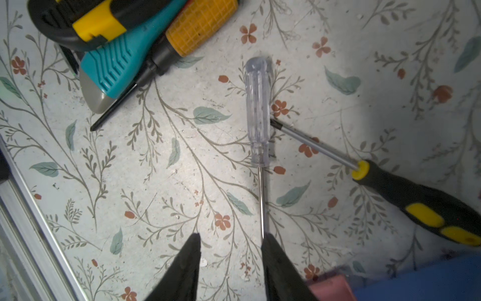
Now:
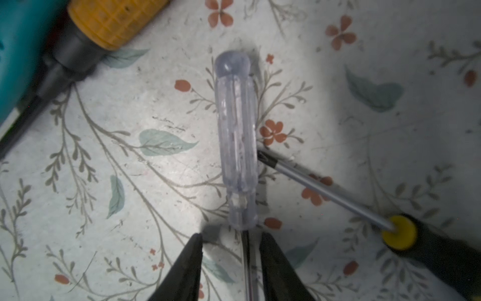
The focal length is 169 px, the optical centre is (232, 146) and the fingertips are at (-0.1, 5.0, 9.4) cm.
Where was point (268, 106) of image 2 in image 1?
[277, 91]
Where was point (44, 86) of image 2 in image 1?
[141, 77]
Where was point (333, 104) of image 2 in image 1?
[318, 90]
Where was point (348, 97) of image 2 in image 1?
[327, 85]
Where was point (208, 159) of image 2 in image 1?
[237, 126]
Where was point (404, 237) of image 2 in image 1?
[362, 171]
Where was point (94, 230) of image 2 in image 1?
[157, 177]
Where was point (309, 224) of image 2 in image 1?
[304, 170]
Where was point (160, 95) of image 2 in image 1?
[208, 85]
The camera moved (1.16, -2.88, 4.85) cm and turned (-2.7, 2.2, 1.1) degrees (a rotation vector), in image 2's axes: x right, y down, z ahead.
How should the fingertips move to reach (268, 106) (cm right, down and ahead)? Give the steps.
Same point in image 1: (277, 91)
Lens distortion: small, but non-square pixels can throw off triangulation
Depth by eye ≈ 8.2 cm
Right of the camera = (x - centre x) · depth / focal length = (268 - 232) · 8.2 / 169 = 1.7 cm
Down from the camera = (y - centre y) · depth / focal length = (106 - 146) · 8.2 / 169 = -1.9 cm
From the fingertips = (right, down, depth) - fingertips = (1.7, -1.9, 8.2) - (-0.1, 5.0, 9.4) = (1.8, -6.9, -1.2) cm
Between the fingers? no
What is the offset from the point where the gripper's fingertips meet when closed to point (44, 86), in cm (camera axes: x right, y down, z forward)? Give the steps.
Same point in image 1: (141, 77)
Lens distortion: small
With the camera's turn undone = (141, 77) rotated by (2.7, -2.2, -1.1) degrees = (129, 68)
Parallax in x = 129 - 44 = 85 px
Pixels from centre = 129 - 232 = -103 px
Depth = (focal length · move right - pixels from centre · move ahead) / parallax = (169 · 1.16 - (-103) · 4.85) / 85 = (196.04 - (-499.55)) / 85 = 695.59 / 85 = 8.2 cm
Right of the camera = (x - centre x) · depth / focal length = (44 - 232) · 8.2 / 169 = -9.1 cm
Down from the camera = (y - centre y) · depth / focal length = (86 - 146) · 8.2 / 169 = -2.9 cm
From the fingertips = (right, down, depth) - fingertips = (-9.1, -2.9, 8.2) - (-0.1, 5.0, 9.4) = (-9.0, -7.9, -1.2) cm
Between the fingers? no
